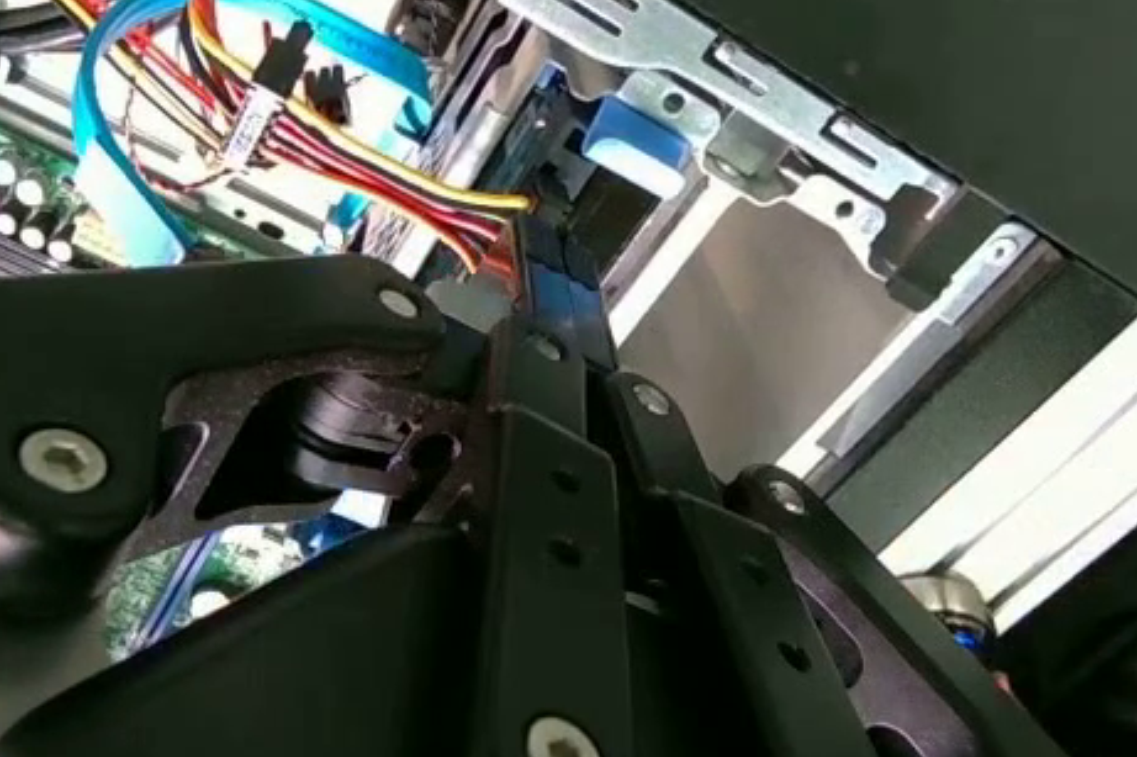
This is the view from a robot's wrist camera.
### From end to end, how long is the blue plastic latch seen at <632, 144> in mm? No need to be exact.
17 mm

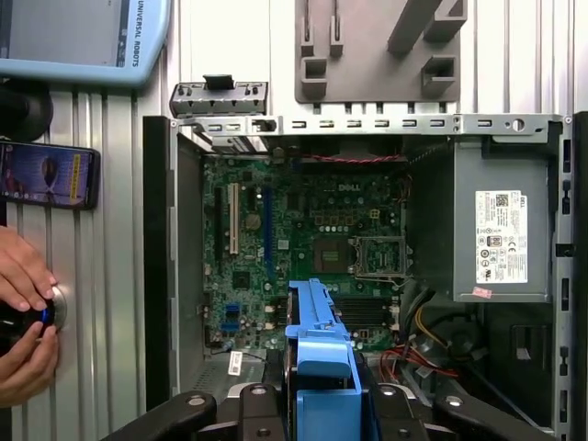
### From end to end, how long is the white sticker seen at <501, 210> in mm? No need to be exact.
76 mm

